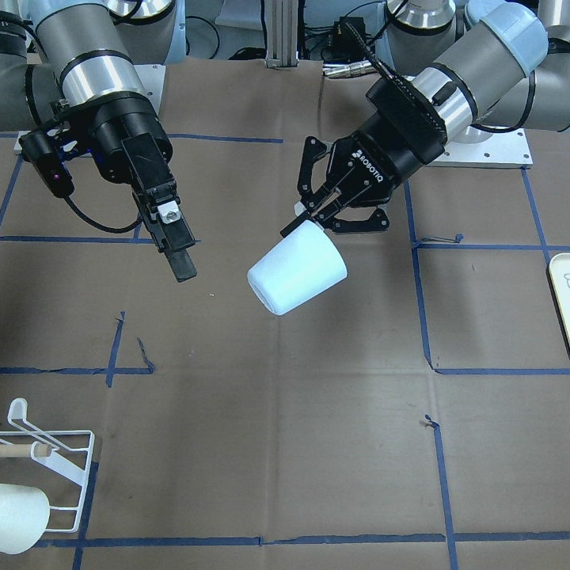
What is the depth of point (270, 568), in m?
0.718
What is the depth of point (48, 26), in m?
0.545
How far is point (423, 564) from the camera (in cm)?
72.9
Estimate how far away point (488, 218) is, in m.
1.029
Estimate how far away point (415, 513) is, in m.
0.761
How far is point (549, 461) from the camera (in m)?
0.804
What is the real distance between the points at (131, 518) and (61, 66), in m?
0.563
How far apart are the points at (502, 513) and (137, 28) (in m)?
0.931
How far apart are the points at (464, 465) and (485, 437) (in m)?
0.057
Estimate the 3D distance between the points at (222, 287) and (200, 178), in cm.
23.9
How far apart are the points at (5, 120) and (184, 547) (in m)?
0.574
